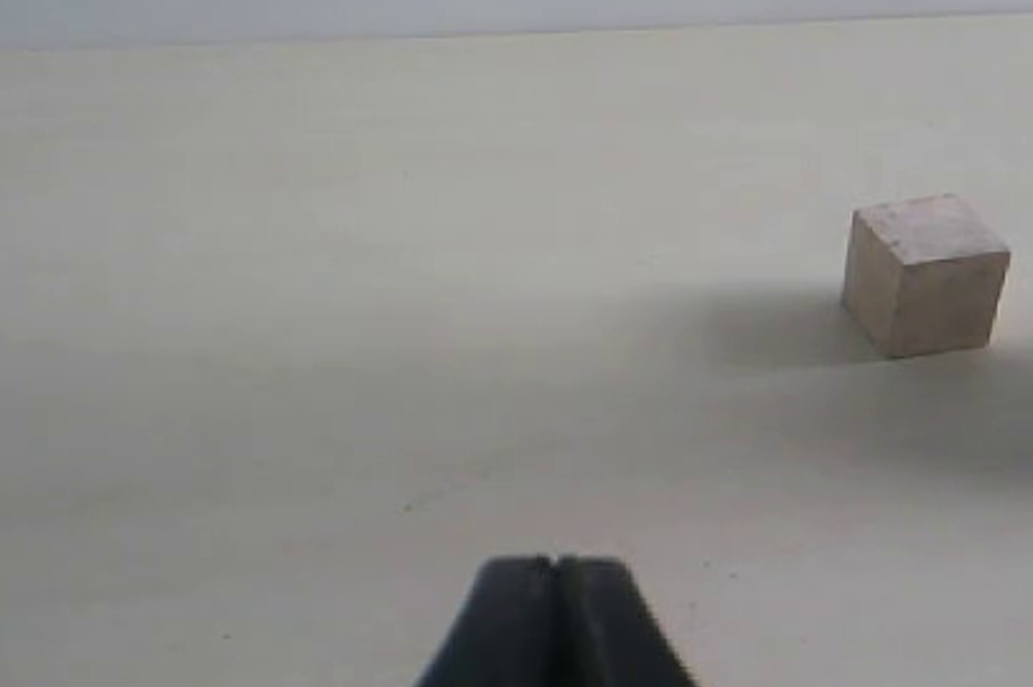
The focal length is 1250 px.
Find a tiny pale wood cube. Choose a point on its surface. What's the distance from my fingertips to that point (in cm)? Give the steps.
Where the fingertips would meet: at (570, 651), depth ≈ 12.0 cm
Tiny pale wood cube: at (927, 265), depth ≈ 41.6 cm
Forward = object depth - fingertip depth = 41.6 - 12.0 = 29.6 cm
Right of the fingertips ≈ 12.2 cm
Down from the fingertips ≈ -4.9 cm
Total distance = sqrt(forward^2 + right^2 + down^2) = sqrt(29.6^2 + 12.2^2 + (-4.9)^2) = 32.4 cm
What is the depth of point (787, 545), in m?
0.365
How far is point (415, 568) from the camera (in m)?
0.359
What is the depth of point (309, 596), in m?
0.351
